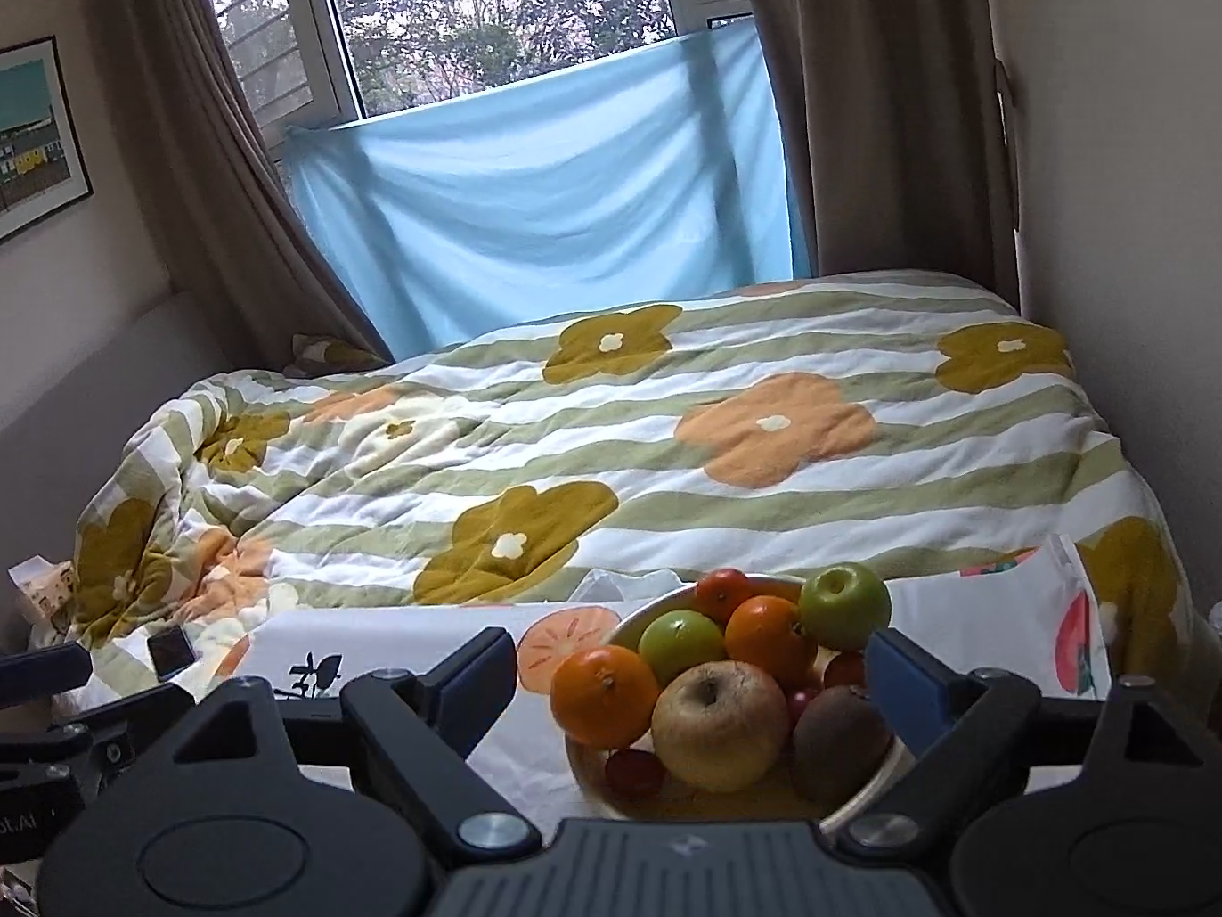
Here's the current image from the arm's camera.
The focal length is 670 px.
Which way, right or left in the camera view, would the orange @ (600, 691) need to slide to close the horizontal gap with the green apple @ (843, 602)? Right
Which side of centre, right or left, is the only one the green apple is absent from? Left
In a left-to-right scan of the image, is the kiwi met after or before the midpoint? After
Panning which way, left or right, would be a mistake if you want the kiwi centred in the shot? Left
